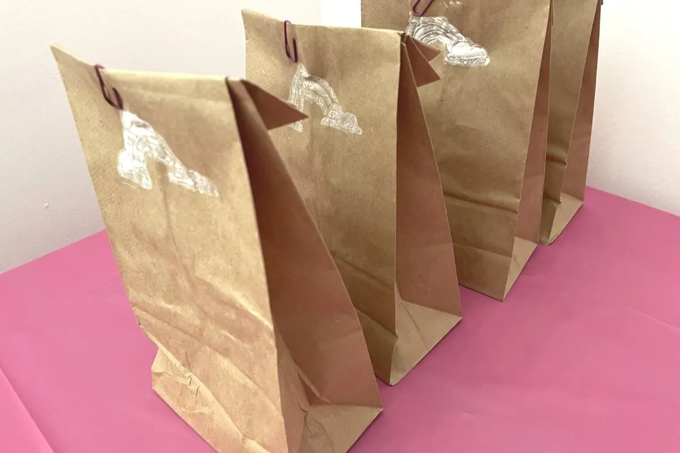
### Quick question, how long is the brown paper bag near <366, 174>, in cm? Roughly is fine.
around 26 cm

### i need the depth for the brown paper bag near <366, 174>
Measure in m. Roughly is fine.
around 0.55 m

